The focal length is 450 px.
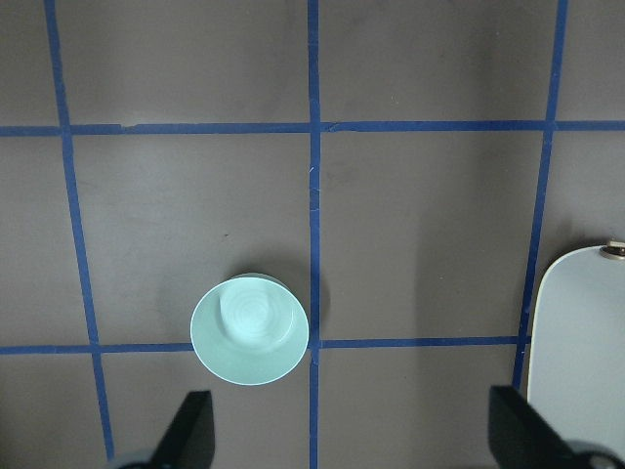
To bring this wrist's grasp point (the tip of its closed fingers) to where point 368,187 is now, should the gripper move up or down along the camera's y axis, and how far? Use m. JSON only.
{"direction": "up", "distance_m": 0.106}

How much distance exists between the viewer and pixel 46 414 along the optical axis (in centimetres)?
52.5

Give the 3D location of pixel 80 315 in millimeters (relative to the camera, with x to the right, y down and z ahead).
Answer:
(-255, 88, 494)

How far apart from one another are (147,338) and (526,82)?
47.7 centimetres

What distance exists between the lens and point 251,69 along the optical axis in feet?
1.421

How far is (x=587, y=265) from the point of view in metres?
0.491

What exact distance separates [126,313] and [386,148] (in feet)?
1.078

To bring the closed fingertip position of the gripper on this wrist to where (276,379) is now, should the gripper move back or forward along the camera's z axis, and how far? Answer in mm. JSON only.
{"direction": "forward", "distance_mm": 313}

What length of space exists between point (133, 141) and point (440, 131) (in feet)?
1.001

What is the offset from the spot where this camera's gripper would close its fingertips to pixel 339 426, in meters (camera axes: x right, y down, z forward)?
(0.018, 0.171, 0.381)

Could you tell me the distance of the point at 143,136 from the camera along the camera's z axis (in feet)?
1.464

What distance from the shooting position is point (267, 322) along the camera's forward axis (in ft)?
1.645

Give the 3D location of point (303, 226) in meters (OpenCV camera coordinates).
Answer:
(-0.012, -0.009, 0.475)

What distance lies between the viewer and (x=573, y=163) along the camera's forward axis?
46.7 cm

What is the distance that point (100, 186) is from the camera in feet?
1.502

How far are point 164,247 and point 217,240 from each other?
0.056 metres

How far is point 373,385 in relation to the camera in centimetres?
52.8

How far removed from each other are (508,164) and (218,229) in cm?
30.6

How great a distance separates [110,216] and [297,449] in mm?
346

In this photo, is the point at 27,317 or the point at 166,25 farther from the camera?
the point at 27,317

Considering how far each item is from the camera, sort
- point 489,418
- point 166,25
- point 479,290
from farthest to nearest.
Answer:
1. point 479,290
2. point 166,25
3. point 489,418

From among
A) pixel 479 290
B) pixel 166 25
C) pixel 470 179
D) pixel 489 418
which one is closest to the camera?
pixel 489 418

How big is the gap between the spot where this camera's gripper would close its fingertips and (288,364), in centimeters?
33.0

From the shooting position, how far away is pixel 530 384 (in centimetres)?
52.8

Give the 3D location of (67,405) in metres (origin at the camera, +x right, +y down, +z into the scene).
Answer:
(-0.285, 0.197, 0.523)

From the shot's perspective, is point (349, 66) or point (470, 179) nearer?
point (349, 66)

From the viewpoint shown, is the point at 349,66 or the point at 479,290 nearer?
the point at 349,66
